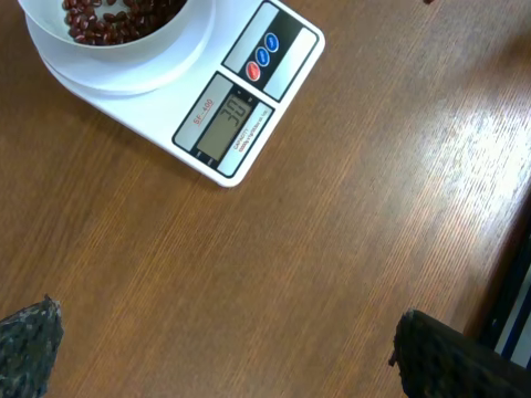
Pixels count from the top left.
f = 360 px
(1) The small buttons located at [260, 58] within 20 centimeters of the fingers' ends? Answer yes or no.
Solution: No
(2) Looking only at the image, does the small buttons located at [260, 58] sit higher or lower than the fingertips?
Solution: Higher
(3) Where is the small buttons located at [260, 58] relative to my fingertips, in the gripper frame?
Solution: 2.1 centimeters right, 4.8 centimeters up, 23.7 centimeters forward
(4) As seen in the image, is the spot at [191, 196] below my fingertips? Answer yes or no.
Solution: No
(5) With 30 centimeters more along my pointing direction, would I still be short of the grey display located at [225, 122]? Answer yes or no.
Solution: No
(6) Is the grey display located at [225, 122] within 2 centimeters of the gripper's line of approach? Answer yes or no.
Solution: Yes
